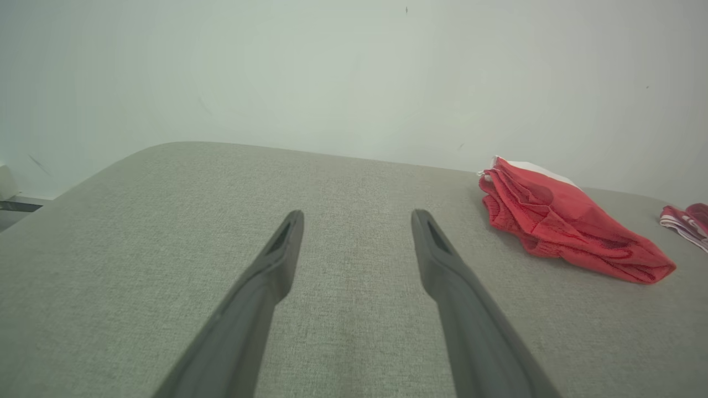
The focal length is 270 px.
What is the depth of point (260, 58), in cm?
52.6
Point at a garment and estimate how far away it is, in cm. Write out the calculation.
Position in the image: (542, 209)
Opposite edges: (551, 256), (592, 201)
Span in pixels = √((592 − 551)² + (256 − 201)²) = 69 px
Physical span ≈ 7.0 cm
Distance = focal length × physical span / span in pixels = 270 × 7.0 / 69 = 27.4 cm
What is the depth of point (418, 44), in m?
0.52
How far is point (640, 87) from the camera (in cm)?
55.3
